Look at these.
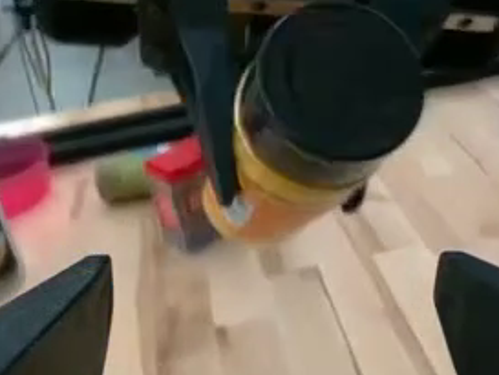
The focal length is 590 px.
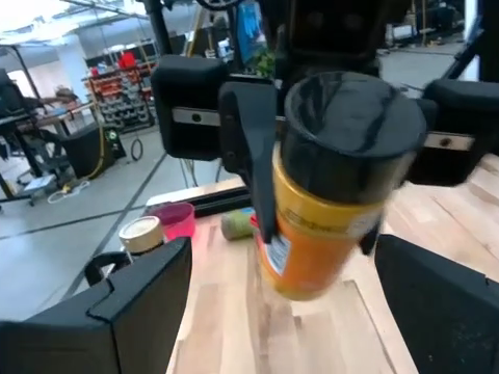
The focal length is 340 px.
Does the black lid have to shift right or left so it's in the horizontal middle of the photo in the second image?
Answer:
left
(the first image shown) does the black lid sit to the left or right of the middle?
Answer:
right
